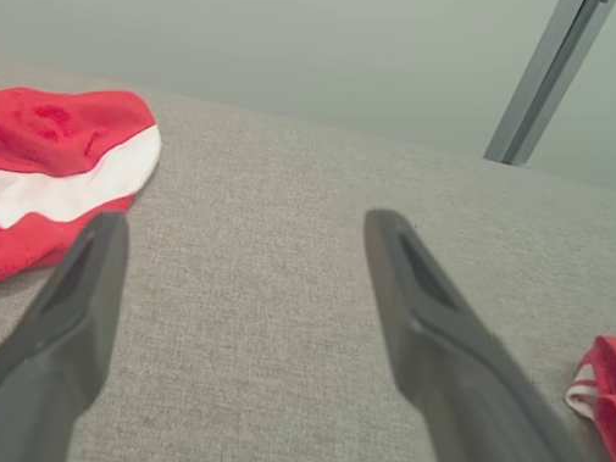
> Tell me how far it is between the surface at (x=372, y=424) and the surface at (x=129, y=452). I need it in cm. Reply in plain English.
~9.2cm
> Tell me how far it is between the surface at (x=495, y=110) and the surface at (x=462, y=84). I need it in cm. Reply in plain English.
~6.1cm
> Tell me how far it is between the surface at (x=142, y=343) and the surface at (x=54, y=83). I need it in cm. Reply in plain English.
~26.2cm
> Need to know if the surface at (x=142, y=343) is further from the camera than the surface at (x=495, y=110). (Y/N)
N
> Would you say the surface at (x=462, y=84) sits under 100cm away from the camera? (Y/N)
Y
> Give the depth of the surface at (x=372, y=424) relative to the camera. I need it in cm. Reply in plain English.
About 24.8cm.
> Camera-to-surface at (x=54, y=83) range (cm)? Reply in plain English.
Roughly 42.4cm from the viewpoint.
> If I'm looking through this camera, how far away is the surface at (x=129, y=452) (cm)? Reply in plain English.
The surface at (x=129, y=452) sits about 21.4cm away.
